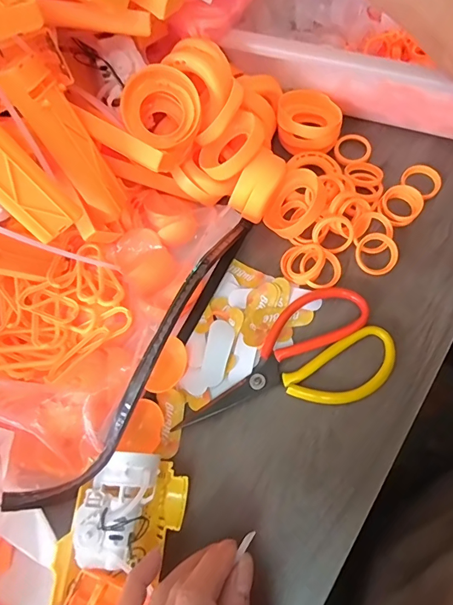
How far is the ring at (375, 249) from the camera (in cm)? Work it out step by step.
Opposite edges: (354, 254), (398, 254)
Real size ≈ 3.8 cm
Size in the image = 398 − 354 = 44 px
Focal length ≈ 410 px
Distance = focal length × real size / size in the image = 410 × 3.8 / 44 = 35.4 cm
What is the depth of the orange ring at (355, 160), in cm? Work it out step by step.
Opposite edges: (333, 149), (371, 149)
Real size ≈ 3.7 cm
Size in the image = 371 − 333 = 38 px
Distance = focal length × real size / size in the image = 410 × 3.7 / 38 = 39.9 cm
